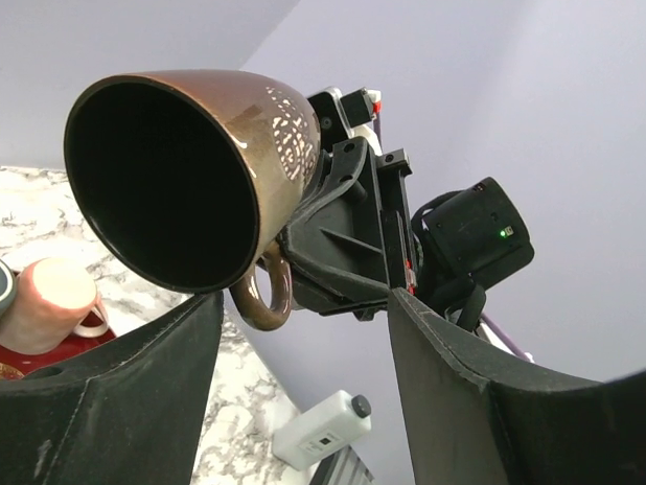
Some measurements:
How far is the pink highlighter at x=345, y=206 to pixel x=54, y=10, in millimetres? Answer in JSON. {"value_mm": null}
How far from the camera would you say the brown mug at x=162, y=179 is, in millimetres? Answer in JSON. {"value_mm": 148}
